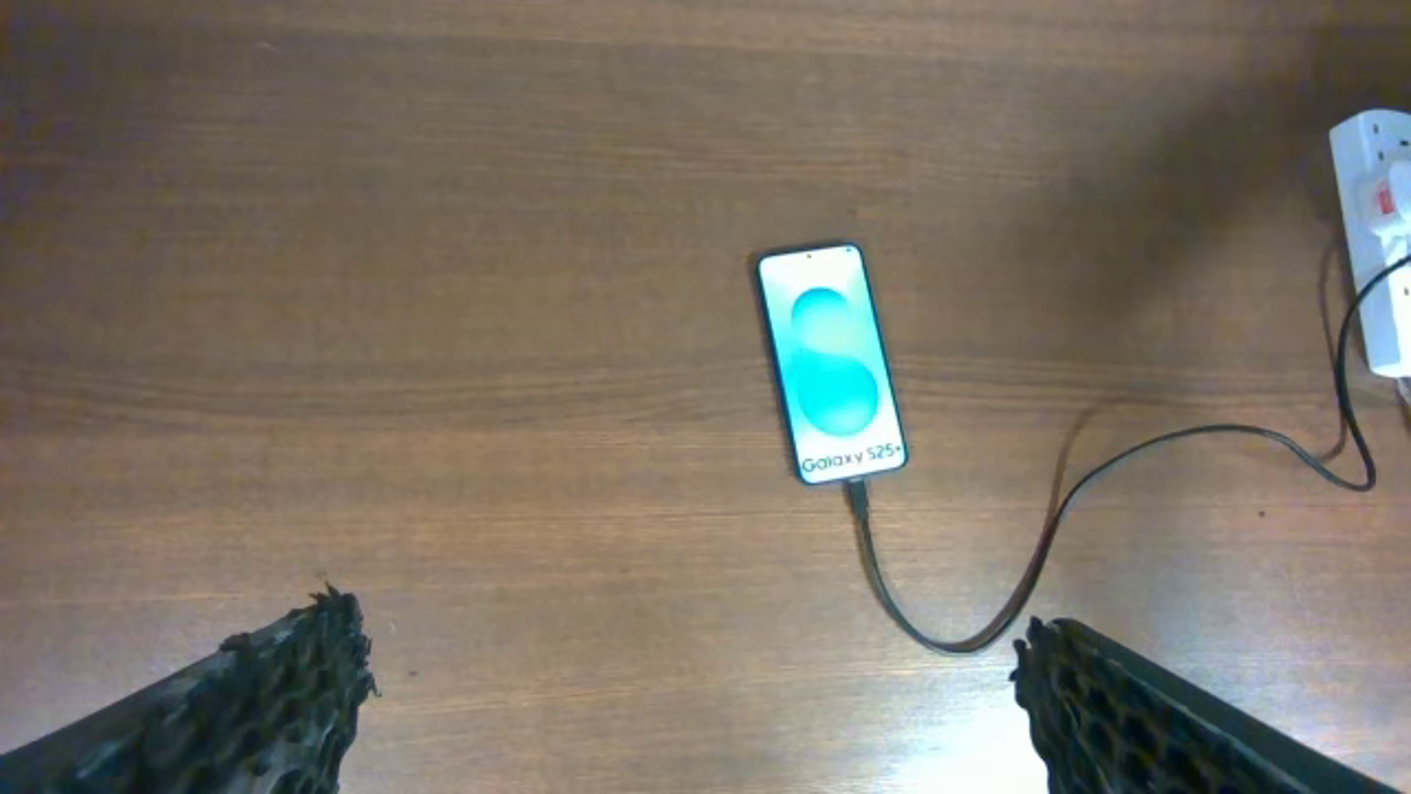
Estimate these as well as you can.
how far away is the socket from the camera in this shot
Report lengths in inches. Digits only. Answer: 21.6
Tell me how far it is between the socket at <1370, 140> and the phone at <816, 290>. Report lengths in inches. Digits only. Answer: 18.1
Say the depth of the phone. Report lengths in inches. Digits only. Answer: 19.4
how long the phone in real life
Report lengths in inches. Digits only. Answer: 6.3
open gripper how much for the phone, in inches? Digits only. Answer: 3.0
